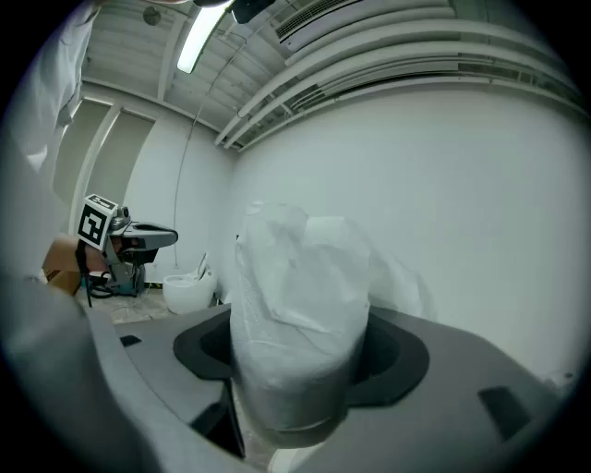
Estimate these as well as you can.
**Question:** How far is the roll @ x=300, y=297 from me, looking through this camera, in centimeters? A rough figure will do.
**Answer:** 7 cm.

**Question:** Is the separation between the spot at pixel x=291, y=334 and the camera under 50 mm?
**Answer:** Nope.

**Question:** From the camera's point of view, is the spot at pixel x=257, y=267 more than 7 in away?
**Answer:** Nope.

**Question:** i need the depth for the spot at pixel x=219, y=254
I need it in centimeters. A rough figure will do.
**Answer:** 211 cm.

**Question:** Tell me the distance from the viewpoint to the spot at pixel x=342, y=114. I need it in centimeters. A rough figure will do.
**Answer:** 102 cm.

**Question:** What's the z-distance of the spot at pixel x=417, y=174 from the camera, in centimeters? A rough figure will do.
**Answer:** 60 cm.

